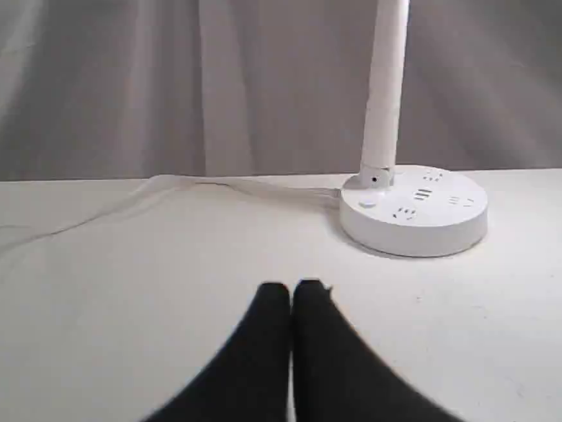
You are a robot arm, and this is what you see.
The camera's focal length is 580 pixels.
deeper object, pixel (465, 119) vs pixel (22, 378): Pixel (465, 119)
farther of pixel (532, 28) and pixel (176, 234): Pixel (532, 28)
direct distance pixel (465, 119)–pixel (22, 378): 1.29 metres
estimated 3D distance, pixel (532, 28) to pixel (140, 42): 0.95 metres
closer to viewer pixel (179, 179) vs pixel (249, 64): Pixel (179, 179)
range pixel (176, 234) to pixel (249, 64): 0.91 metres
pixel (140, 42) camera range: 1.40 metres
